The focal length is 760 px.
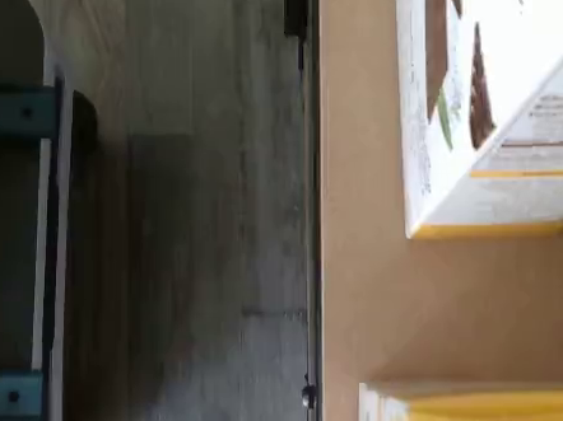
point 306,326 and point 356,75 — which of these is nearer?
point 356,75

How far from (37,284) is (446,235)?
49.0 centimetres

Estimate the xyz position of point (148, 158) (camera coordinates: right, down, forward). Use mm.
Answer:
(-174, -68, 1031)

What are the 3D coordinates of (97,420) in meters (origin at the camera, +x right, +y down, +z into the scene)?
(-0.227, 0.260, 0.960)

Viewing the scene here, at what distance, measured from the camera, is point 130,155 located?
1032mm

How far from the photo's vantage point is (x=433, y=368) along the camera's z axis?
10.24 inches

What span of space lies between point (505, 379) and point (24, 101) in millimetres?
524

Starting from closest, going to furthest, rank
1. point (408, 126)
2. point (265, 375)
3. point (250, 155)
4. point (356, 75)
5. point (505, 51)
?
point (505, 51), point (408, 126), point (356, 75), point (265, 375), point (250, 155)

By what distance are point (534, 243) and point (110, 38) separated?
2.926 ft

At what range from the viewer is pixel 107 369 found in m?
0.973

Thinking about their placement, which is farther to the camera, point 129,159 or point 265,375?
point 129,159

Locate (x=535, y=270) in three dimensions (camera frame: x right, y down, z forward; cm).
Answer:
(9.0, 2.1, 26.6)

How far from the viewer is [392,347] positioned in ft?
0.859

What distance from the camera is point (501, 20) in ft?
0.435

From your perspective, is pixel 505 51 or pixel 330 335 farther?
pixel 330 335

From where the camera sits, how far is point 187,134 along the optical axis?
3.402 feet

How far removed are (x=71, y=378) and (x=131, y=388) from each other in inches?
2.94

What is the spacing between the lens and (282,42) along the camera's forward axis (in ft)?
3.483

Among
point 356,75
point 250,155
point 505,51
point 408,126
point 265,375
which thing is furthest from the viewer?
point 250,155

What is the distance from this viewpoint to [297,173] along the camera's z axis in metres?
1.023

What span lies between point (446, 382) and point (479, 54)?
12.5cm

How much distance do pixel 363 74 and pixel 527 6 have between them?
165 millimetres

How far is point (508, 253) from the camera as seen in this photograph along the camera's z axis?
0.267m
